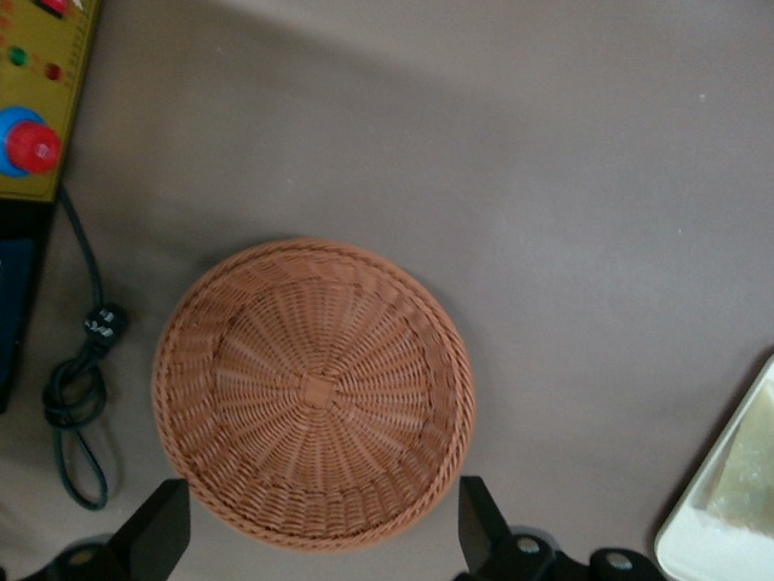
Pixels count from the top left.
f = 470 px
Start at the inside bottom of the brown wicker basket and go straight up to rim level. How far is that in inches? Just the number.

1.5

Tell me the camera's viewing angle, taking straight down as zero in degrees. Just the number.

7

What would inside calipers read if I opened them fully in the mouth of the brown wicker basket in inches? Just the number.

10.8

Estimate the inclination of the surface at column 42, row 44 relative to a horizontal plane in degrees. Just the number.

88

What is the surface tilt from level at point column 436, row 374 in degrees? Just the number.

55

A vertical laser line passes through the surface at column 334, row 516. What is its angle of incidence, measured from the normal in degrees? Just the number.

37

